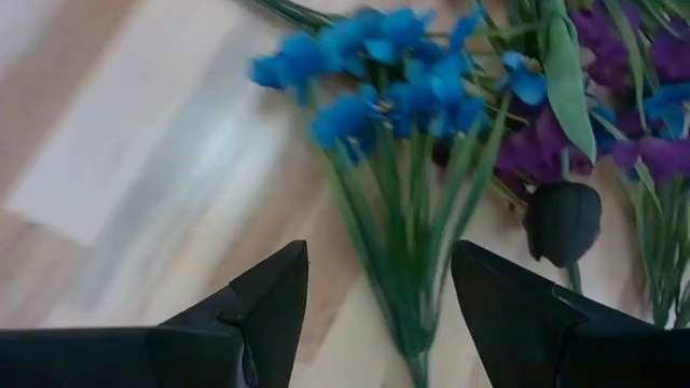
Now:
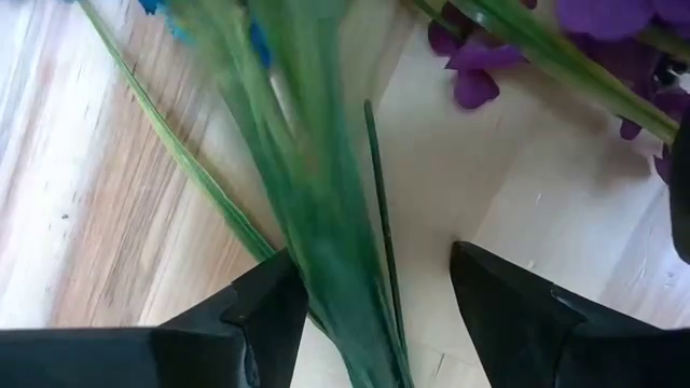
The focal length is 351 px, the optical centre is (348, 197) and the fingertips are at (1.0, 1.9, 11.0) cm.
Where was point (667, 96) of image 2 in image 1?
[523, 194]
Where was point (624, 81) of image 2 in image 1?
[508, 187]
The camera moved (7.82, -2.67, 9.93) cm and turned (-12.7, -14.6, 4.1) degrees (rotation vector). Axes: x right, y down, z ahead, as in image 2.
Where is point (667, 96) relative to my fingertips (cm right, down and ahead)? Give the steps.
Match in image 1: (523, 194)
Lens distortion: small, but there's too little parallax to triangulate reliably
Estimated depth ~ 9.3 cm
Right of the camera ~ 8.6 cm
Down from the camera ~ -2.7 cm
From the fingertips = (right, down, depth) - fingertips = (8.6, -2.7, 9.3) - (1.0, 1.9, 11.0) = (7.6, -4.6, -1.7) cm
Between the fingers? no
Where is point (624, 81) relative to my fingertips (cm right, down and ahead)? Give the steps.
Match in image 1: (508, 187)
Lens distortion: small, but there's too little parallax to triangulate reliably
Estimated depth ~ 9.3 cm
Right of the camera = (x - centre x) * depth / focal length = (624 - 348) * 9.3 / 351 = 7.3 cm
Down from the camera = (y - centre y) * depth / focal length = (81 - 197) * 9.3 / 351 = -3.1 cm
From the fingertips = (right, down, depth) - fingertips = (7.3, -3.1, 9.3) - (1.0, 1.9, 11.0) = (6.3, -5.0, -1.7) cm
Between the fingers? no
